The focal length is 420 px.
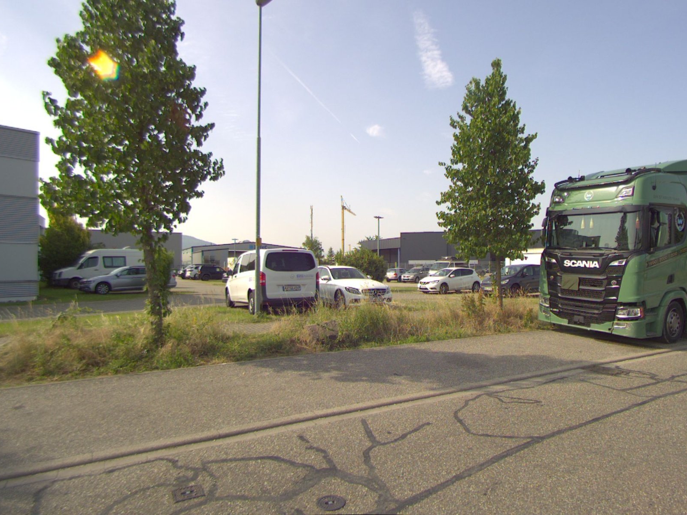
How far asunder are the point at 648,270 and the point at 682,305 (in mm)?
1576

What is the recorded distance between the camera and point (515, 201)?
10.3 m

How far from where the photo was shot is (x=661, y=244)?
8369 mm

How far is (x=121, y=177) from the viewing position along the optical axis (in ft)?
21.6

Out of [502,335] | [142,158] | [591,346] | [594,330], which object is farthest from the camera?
[594,330]

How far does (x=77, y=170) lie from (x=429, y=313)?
303 inches

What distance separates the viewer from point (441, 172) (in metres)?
11.1

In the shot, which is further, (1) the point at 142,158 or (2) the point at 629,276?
(2) the point at 629,276

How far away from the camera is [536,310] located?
397 inches

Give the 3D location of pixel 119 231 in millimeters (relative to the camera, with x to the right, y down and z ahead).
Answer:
(-3324, -372, 6469)

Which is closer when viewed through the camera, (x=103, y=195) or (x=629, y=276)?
(x=103, y=195)

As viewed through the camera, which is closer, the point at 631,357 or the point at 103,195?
the point at 103,195

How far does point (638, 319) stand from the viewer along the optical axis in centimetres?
816

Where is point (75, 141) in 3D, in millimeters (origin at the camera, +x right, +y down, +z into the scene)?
(-3630, -1507, 5941)

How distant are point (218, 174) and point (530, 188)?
760cm

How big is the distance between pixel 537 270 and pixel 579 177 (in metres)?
2.35

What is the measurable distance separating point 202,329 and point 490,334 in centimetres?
582

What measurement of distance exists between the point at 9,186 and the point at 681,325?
76.0ft

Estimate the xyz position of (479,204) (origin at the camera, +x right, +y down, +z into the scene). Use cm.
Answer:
(331, -124, 1012)

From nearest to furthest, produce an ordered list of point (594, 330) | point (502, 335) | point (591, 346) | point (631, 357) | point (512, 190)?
point (631, 357) < point (591, 346) < point (502, 335) < point (594, 330) < point (512, 190)

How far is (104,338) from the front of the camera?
6.94m

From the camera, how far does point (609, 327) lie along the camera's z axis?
27.8 ft

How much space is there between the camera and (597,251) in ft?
28.4
